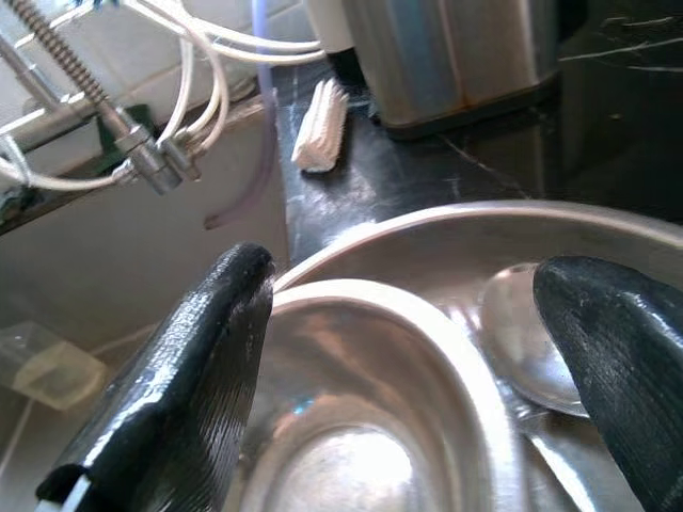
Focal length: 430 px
I'd like the distance from the camera to the steel spoon at [523, 341]. In m, please.
about 0.147 metres
what is distance of the wider steel bowl at [480, 224] to the camera
In m, please.
about 0.165 metres
Tell me the distance from the viewpoint to point [354, 397]. In m, please.
about 0.150 metres
Out of point [266, 410] and point [372, 497], which is closer in?
point [372, 497]
In this picture, how far from the camera is point [585, 240] in m?
about 0.145 metres
Which of point [61, 182] and point [662, 339] is at the greater distance from the camera?
point [61, 182]
